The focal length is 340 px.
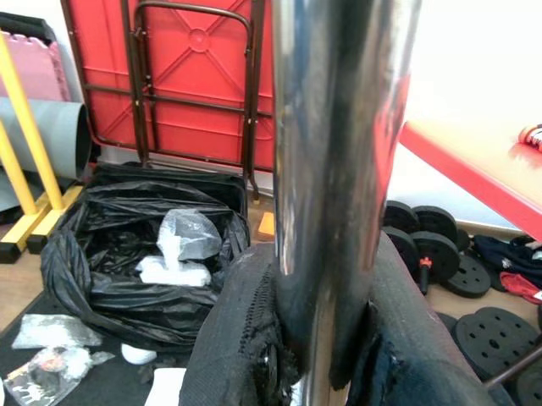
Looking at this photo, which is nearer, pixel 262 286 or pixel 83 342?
pixel 262 286

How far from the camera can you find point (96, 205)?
0.951 m

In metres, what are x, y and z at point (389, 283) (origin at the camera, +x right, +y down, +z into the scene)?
(0.024, 0.017, 0.068)

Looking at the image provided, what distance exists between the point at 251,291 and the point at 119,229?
1027 mm

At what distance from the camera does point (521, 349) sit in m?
0.969

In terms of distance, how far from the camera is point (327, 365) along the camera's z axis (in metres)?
0.066

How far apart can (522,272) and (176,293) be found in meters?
1.205

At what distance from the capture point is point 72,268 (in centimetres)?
83.4

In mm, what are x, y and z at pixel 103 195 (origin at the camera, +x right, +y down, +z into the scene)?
(-478, -10, 984)

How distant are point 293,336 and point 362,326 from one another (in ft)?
0.043

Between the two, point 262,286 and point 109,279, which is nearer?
point 262,286

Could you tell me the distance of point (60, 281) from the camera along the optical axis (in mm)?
817

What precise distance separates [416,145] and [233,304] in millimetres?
494

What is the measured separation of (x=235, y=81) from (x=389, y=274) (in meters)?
1.155

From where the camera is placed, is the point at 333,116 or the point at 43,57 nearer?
the point at 333,116

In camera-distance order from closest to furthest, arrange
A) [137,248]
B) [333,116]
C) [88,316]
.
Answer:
[333,116] → [88,316] → [137,248]

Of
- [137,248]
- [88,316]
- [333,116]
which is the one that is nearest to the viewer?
[333,116]

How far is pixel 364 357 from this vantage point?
64 mm

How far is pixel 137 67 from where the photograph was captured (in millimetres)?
1103

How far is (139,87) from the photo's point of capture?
3.746ft

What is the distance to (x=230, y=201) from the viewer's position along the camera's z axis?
3.529 ft

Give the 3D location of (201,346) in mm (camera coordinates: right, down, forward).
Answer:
(-12, 26, 61)

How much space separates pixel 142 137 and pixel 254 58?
1.652 feet
